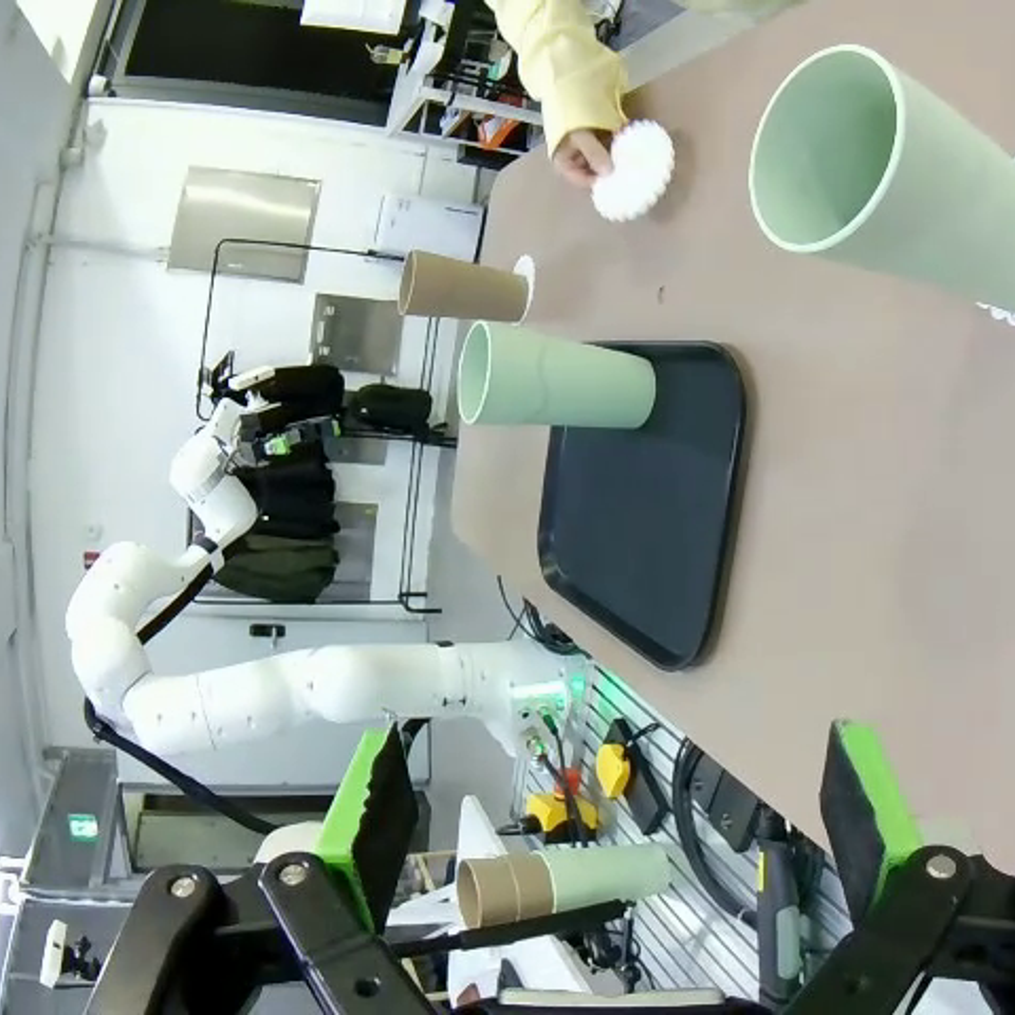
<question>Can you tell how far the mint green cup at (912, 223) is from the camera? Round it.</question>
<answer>Depth: 24 centimeters.</answer>
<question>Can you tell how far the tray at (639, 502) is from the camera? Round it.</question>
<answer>Depth: 68 centimeters.</answer>
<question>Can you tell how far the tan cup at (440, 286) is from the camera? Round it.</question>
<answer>Depth: 91 centimeters.</answer>
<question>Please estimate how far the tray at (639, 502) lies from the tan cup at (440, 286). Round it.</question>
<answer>Straight line: 43 centimeters.</answer>
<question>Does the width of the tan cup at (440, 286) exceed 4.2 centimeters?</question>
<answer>yep</answer>
